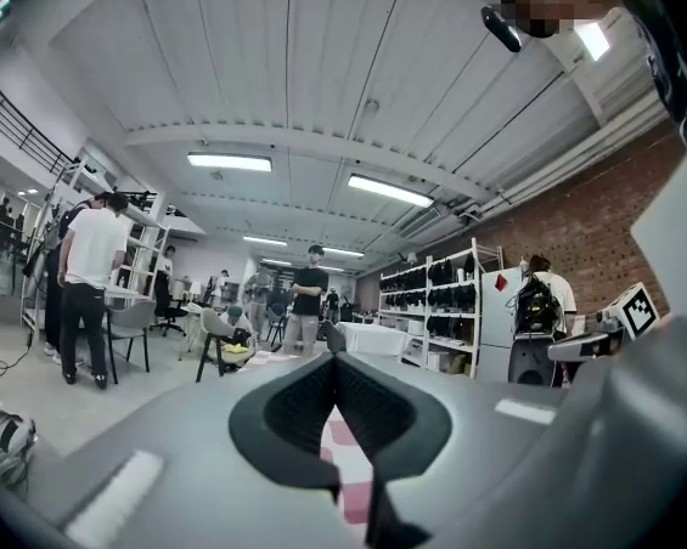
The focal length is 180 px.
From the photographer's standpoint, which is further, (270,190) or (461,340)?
(270,190)

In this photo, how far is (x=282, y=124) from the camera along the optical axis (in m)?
1.67

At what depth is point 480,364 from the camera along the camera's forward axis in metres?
1.82

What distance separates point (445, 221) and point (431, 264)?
0.82 meters

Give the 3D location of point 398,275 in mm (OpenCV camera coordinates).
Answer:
(1244, 20, 4086)

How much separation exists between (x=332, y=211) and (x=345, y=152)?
1.92 meters

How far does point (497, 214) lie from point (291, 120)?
326.4cm

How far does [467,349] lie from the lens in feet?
6.66

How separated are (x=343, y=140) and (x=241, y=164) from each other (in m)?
1.31

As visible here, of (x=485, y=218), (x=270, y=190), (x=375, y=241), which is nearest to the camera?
(x=485, y=218)

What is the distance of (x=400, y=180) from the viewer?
8.392 feet

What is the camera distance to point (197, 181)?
2.69m

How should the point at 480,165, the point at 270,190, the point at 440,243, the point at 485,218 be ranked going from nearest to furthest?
the point at 480,165
the point at 485,218
the point at 270,190
the point at 440,243

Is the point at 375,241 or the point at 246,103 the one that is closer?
the point at 246,103

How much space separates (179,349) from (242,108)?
3340 mm

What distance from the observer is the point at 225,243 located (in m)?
4.32

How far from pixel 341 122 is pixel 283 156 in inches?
39.53

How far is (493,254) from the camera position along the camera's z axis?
7.418ft

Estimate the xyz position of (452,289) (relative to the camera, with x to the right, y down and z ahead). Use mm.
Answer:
(1587, 234, 2458)

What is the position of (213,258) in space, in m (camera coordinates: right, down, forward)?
(-3.511, -0.408, 4.265)

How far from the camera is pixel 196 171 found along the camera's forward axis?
7.907 ft

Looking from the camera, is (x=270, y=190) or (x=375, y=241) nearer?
(x=270, y=190)

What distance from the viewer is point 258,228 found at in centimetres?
451.2
